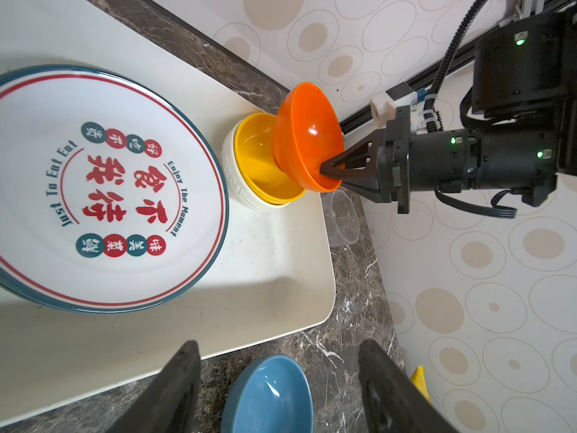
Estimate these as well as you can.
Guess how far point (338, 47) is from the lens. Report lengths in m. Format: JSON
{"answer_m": 0.521}
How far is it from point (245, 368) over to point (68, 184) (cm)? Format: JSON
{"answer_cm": 23.0}
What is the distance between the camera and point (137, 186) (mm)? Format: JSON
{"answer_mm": 226}
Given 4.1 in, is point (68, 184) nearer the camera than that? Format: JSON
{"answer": false}
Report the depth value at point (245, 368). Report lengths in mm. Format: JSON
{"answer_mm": 261}
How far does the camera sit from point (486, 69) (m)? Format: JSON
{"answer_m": 0.218}
